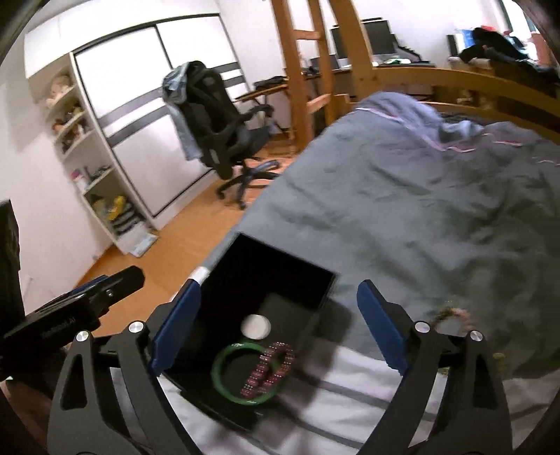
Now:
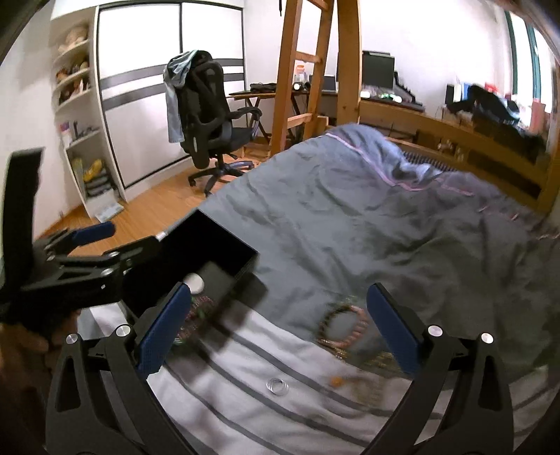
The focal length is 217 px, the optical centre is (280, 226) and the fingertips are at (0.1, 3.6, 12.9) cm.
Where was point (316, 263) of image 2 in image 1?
[403, 265]
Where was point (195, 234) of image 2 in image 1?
[246, 265]
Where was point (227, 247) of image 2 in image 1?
[292, 273]
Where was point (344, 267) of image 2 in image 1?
[434, 262]
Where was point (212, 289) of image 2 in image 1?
[284, 330]
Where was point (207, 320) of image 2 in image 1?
[286, 372]
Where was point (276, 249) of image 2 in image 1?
[349, 258]
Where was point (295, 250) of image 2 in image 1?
[374, 255]
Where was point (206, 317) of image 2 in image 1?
[284, 369]
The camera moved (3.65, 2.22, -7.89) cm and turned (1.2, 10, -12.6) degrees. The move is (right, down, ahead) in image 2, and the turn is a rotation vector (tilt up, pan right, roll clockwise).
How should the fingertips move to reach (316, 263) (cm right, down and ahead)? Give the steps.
Same point in image 1: (403, 265)
Lens distortion: too large to triangulate
Estimated depth: about 32.5 cm
Right of the camera: about 5.6 cm
Down from the camera: about 5.6 cm
Offset = (right, down, depth) - fingertips = (5.6, 5.6, 32.5) - (0.1, 3.6, 12.9) = (5.5, 2.0, 19.6) cm
Between the fingers? no
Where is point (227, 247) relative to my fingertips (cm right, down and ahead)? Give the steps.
Same point in image 1: (292, 273)
Lens distortion: small
With the camera's turn undone = (292, 273) rotated by (-1.2, -10, 12.6) degrees = (243, 276)
Parallax in y = 276 - 247 = 29 px
Pixels from centre = 276 - 226 = 50 px
Depth = (focal length * move down - pixels from centre * move ahead) / parallax = (217 * 2.22 - 50 * (-7.89)) / 29 = (481.74 - (-394.5)) / 29 = 876.24 / 29 = 30.2 cm
Right of the camera: about -7.6 cm
Down from the camera: about 3.0 cm
Offset = (right, down, depth) - fingertips = (-7.6, 3.0, 30.2) - (0.1, 3.6, 12.9) = (-7.7, -0.6, 17.3) cm
Between the fingers? no
